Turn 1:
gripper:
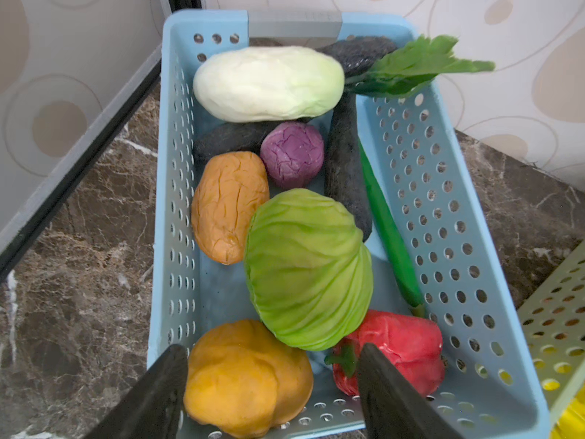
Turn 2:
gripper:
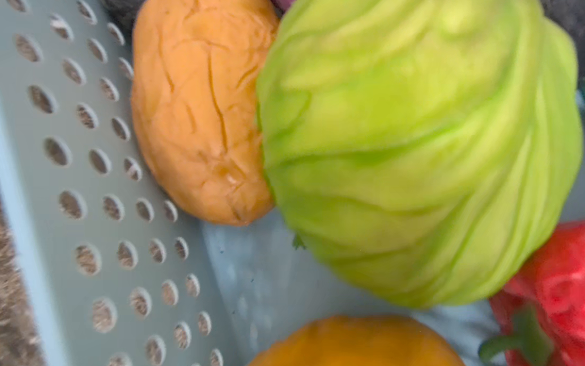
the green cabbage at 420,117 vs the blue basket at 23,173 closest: The green cabbage.
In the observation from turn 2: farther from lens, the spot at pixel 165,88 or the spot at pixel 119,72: The spot at pixel 119,72.
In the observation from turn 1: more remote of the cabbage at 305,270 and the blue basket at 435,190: The blue basket.
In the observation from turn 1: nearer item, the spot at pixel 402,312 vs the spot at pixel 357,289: The spot at pixel 357,289.
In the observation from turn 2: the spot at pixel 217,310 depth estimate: 6 inches.
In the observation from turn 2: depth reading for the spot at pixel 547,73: 3 inches.
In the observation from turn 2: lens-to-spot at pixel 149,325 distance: 4 inches.
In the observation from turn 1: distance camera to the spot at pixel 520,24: 9 inches.
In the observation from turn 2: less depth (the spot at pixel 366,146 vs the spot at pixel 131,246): The spot at pixel 366,146.
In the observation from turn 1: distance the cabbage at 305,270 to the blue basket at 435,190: 5 inches.
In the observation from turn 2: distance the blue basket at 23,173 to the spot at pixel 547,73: 5 inches.
